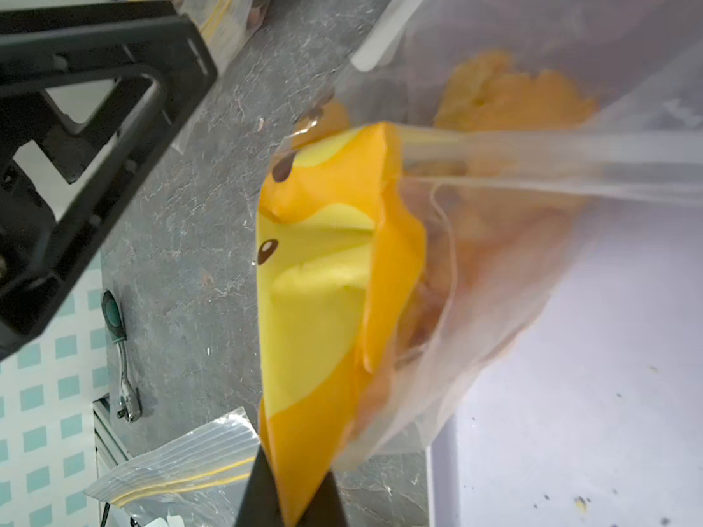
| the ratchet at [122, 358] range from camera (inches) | 20.2 |
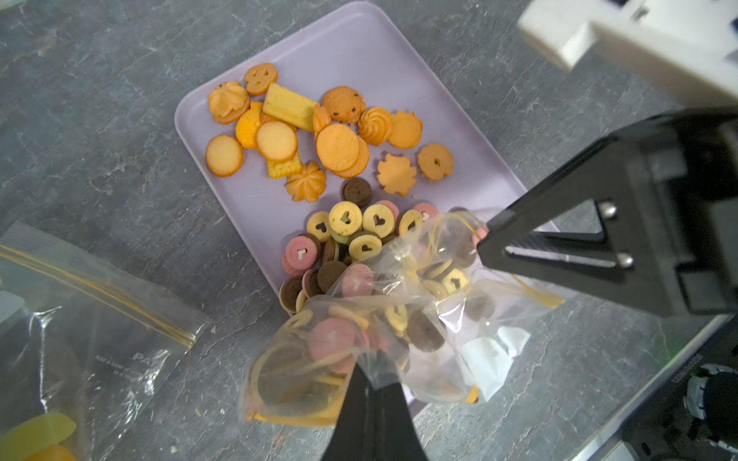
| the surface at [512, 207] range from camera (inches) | 5.3 |
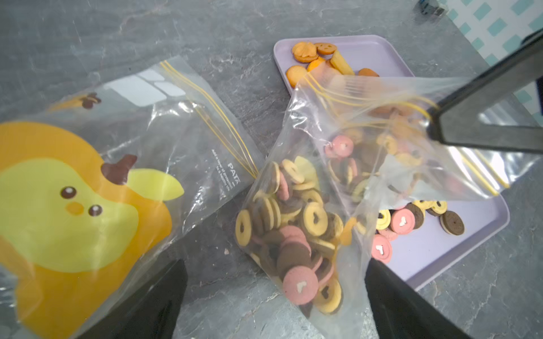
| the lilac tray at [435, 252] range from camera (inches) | 9.0 |
